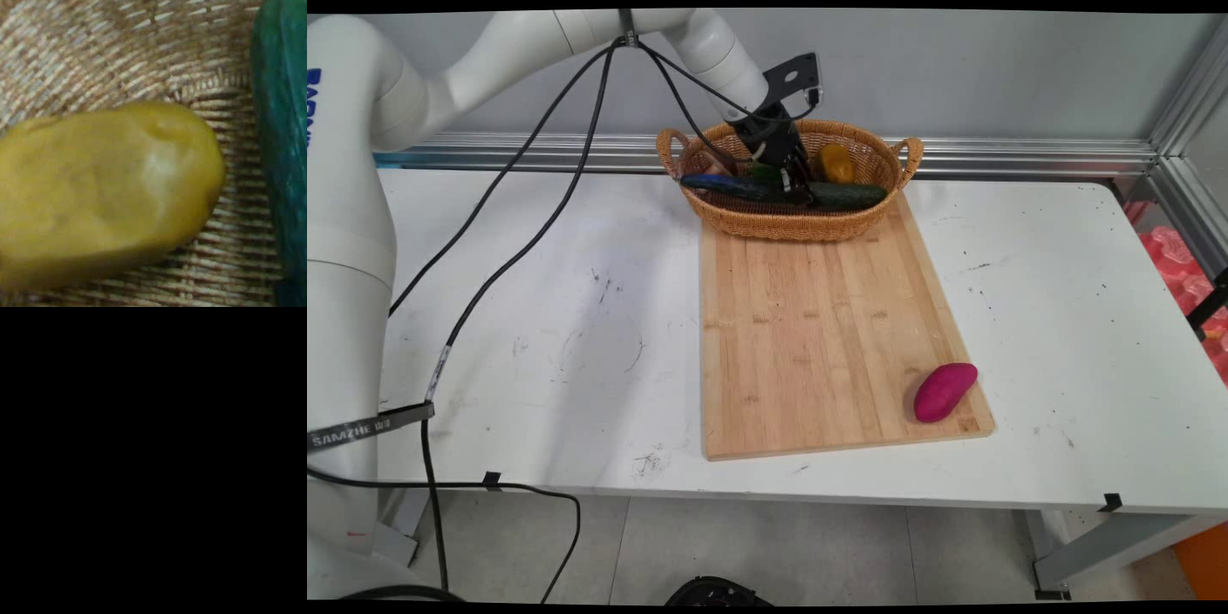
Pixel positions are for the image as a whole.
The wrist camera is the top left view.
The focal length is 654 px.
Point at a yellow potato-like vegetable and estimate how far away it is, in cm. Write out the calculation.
Location: (86, 193)
Edges: (73, 115), (108, 276)
Apparent size = sqrt((108 - 73)^2 + (276 - 115)^2) = 165 px
Actual size ≈ 5.5 cm
Depth = focal length * actual size / apparent size = 654 * 5.5 / 165 = 21.8 cm
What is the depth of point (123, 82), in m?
0.257
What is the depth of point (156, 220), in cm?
20.6
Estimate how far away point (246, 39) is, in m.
0.249
